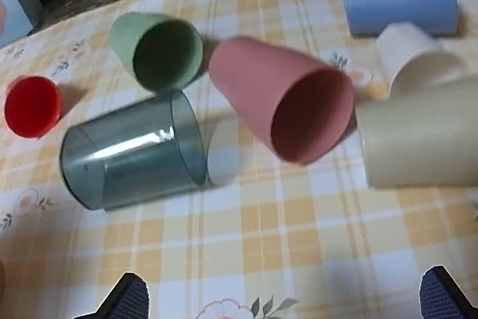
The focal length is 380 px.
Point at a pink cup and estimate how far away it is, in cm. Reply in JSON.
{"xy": [268, 88], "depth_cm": 22.7}
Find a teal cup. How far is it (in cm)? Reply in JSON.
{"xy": [159, 50], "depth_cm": 34.6}
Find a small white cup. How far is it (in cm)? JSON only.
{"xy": [414, 61], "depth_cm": 23.9}
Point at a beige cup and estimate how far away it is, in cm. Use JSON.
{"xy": [464, 133], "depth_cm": 19.9}
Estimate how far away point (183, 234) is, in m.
0.251
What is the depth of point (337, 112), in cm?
26.8
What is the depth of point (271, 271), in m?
0.227
